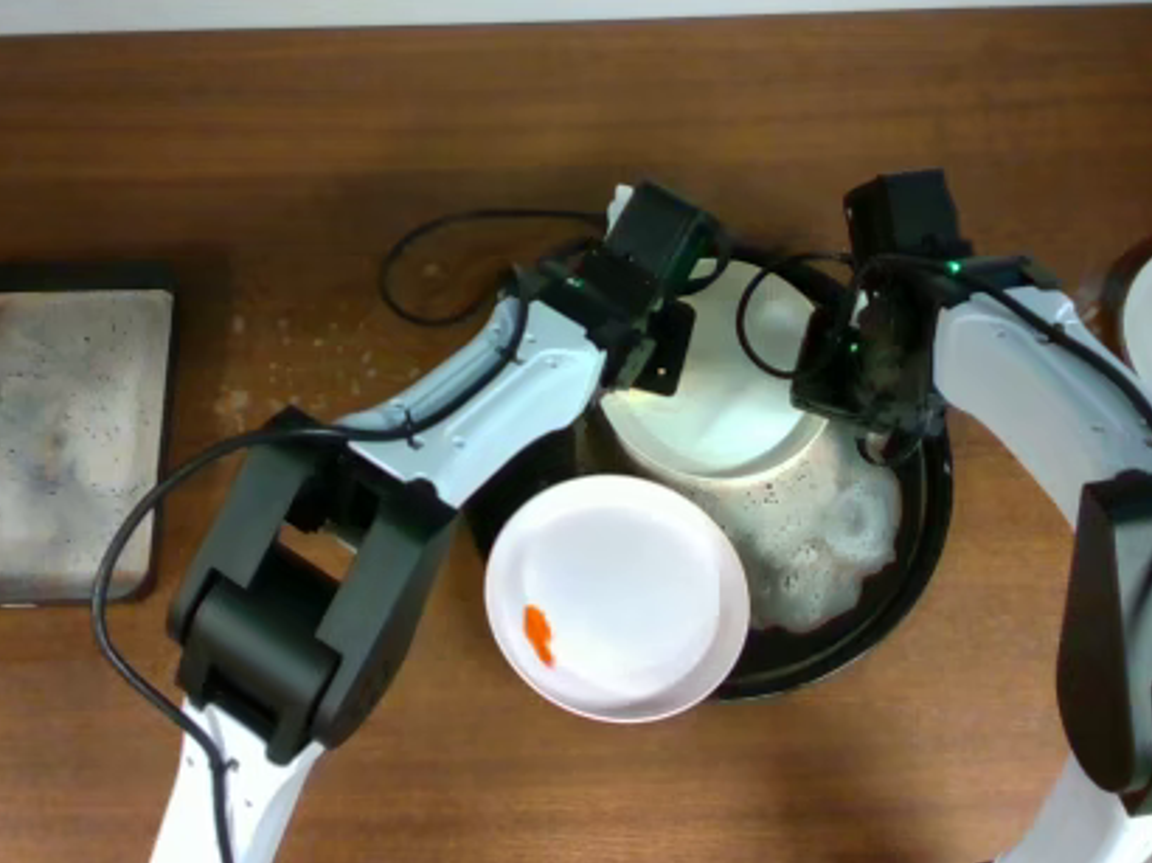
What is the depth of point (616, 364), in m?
0.707
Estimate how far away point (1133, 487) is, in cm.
48.9
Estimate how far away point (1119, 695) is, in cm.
48.8
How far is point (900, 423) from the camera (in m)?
0.846
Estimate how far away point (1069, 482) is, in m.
0.555
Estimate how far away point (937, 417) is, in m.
0.848
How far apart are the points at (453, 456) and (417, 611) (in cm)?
6.9
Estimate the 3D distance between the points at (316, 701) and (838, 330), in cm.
46.6
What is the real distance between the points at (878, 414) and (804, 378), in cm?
5.4
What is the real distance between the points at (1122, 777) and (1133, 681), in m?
0.043
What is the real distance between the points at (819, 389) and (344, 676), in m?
0.430
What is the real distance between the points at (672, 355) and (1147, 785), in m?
0.449
